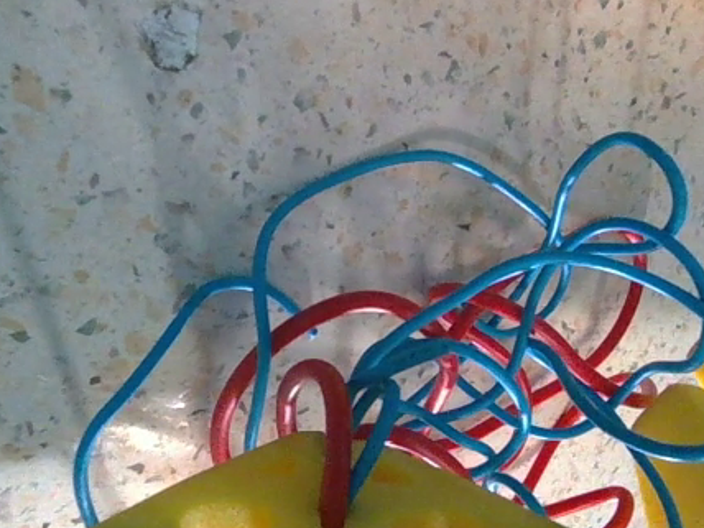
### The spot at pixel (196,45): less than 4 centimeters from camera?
no

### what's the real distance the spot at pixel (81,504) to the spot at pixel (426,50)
about 8.7 centimeters

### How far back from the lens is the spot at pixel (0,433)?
about 8.6 centimeters

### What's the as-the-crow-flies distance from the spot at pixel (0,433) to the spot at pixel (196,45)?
about 5.9 centimeters

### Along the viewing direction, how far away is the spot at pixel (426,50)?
about 10.1 centimeters

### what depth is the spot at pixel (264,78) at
about 8.8 centimeters

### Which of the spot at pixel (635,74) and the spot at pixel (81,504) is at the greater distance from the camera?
the spot at pixel (635,74)

